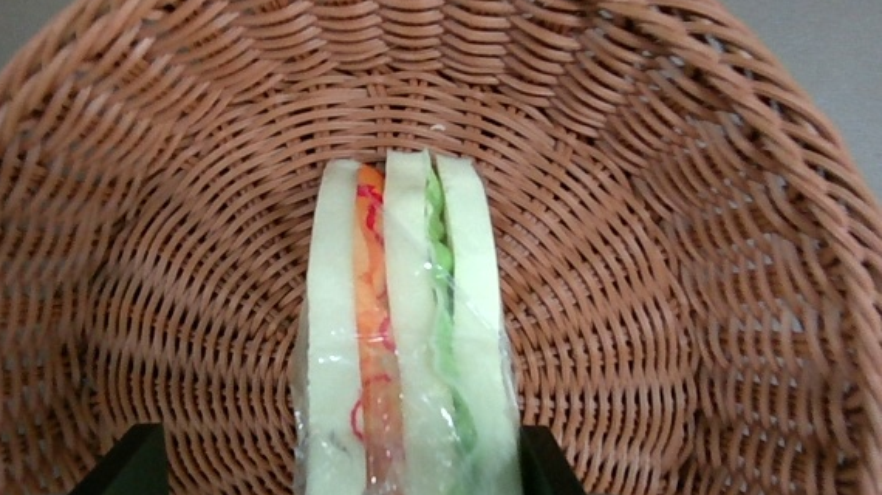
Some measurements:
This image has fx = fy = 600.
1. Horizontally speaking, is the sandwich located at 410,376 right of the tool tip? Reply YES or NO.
YES
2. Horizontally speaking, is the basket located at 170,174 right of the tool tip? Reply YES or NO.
NO
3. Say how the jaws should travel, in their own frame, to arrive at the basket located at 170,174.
left 64 millimetres, up 68 millimetres, forward 58 millimetres
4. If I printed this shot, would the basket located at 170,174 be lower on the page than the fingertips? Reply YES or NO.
NO
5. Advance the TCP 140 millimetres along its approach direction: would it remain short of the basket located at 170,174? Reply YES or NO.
NO
